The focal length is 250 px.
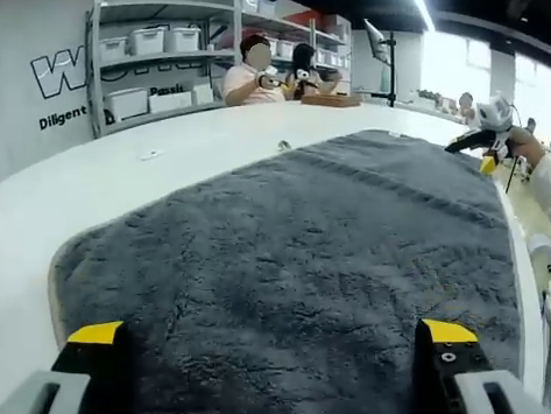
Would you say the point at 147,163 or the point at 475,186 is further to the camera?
the point at 147,163

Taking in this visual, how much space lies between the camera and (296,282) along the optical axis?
0.453 feet

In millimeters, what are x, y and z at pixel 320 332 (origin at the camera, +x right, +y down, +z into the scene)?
(22, 61, 107)

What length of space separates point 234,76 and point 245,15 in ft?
5.059

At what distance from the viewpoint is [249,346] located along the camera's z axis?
0.327ft

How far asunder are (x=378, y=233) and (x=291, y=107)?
3.456 feet

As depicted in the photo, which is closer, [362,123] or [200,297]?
[200,297]

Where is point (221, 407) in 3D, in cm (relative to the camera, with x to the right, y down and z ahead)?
(-2.1, 7.9, 7.1)

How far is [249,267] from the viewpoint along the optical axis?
0.149 metres

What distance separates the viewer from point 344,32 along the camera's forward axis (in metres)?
4.022

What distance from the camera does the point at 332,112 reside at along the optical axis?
97.8cm

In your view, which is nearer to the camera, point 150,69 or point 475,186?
point 475,186

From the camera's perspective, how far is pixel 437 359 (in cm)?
6.1

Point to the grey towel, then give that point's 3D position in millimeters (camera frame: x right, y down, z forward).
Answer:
(301, 278), at (15, 42, 142)

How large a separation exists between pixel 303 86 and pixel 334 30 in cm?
380.6

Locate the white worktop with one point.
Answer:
(22,241)

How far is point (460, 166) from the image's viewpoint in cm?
36.3

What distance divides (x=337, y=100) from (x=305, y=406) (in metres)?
1.364

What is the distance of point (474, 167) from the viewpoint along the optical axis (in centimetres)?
37.1
